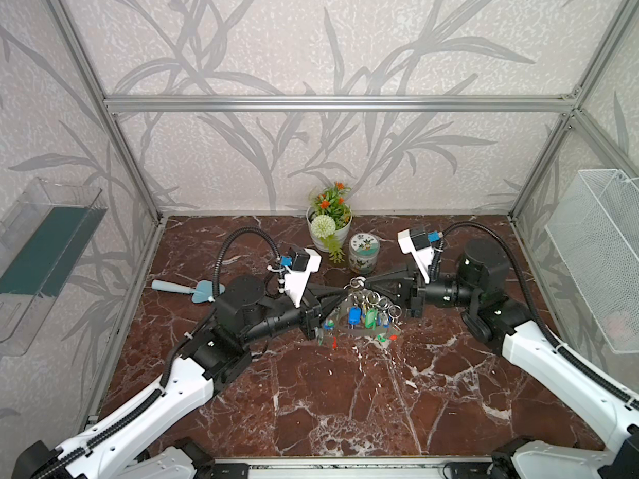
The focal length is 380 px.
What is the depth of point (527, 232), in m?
1.246
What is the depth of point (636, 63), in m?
0.820
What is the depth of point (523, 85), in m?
0.962
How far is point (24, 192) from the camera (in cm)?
72.6
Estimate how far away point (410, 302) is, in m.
0.630
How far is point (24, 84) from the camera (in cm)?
73.9
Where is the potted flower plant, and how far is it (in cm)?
(329, 215), 102.6 cm
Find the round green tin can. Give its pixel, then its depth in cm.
(364, 246), 104.0 cm
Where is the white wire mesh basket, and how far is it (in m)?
(637, 304), 0.784 m
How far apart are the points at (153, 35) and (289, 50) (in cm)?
31.1
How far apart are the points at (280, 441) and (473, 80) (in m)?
0.970
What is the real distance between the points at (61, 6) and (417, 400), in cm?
114.3
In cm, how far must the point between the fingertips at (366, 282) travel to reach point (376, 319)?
7.1
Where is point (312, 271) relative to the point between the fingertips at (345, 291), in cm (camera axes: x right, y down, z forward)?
-5.8, -4.0, -7.4
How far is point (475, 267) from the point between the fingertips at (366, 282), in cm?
18.9
